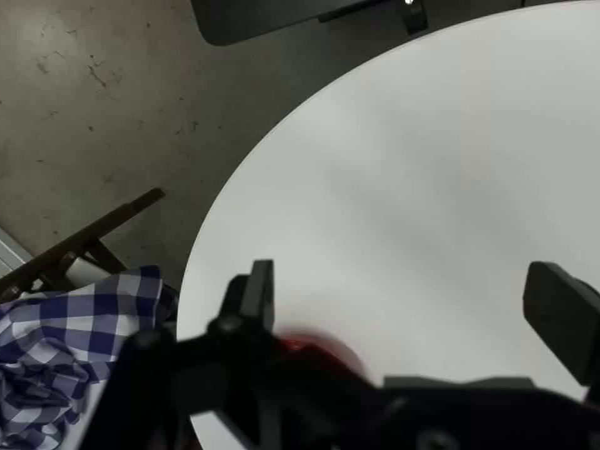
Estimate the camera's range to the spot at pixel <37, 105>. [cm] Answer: It's about 160.9cm away.
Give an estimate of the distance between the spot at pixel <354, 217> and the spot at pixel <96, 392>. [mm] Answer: Straight line: 867mm.
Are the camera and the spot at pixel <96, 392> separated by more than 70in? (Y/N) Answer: N
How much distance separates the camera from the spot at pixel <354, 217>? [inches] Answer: About 20.3in from the camera.
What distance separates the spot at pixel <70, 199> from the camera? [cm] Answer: It's roughly 171.2cm from the lens.
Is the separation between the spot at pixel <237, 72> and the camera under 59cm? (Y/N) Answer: N
